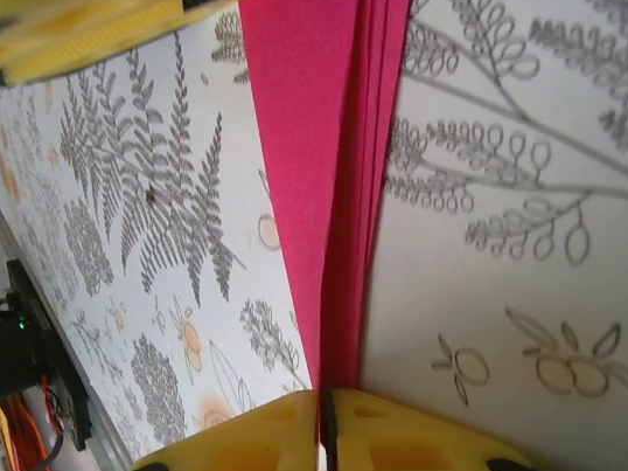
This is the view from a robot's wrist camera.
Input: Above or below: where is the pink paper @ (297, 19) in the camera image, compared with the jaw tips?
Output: above
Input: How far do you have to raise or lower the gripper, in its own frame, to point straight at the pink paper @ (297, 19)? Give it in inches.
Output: up by 2.8in
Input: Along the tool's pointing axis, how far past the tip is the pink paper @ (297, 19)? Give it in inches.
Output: 0.7in
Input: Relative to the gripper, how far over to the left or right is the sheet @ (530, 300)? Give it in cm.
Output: right by 2.7cm
